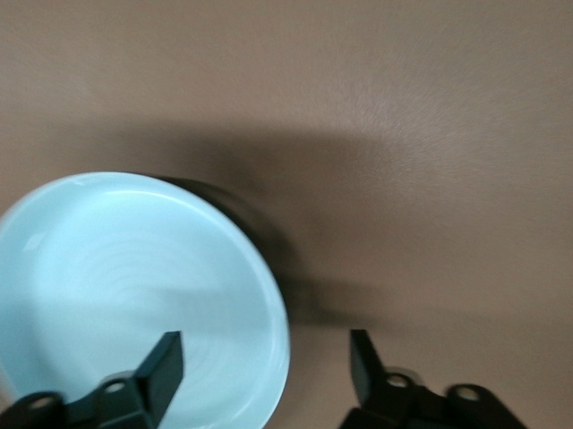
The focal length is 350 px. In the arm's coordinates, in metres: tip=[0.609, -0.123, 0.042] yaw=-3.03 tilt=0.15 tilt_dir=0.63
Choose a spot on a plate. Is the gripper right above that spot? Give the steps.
Plate: at (116, 259)
Going straight down, the gripper lands at: (275, 312)
Gap right in the picture ≈ -0.096 m
Gap up in the picture ≈ 0.026 m
Picture right, in the arm's axes = (cos(yaw), sin(yaw)) = (cos(-3.03), sin(-3.03)) = (-0.994, -0.111)
Picture up, in the arm's axes = (-sin(yaw), cos(yaw)) = (0.111, -0.994)
Move = gap right · picture right + gap up · picture up = -0.096 · (-0.994, -0.111) + 0.026 · (0.111, -0.994) = (0.098, -0.015) m
Goal = tip + move = (0.609, -0.123) + (0.098, -0.015) = (0.707, -0.138) m
Length of the move = √(0.098² + (-0.015)²) = 0.099 m
Lined up (within 0.02 m)? 0.099 ≥ 0.02, so no
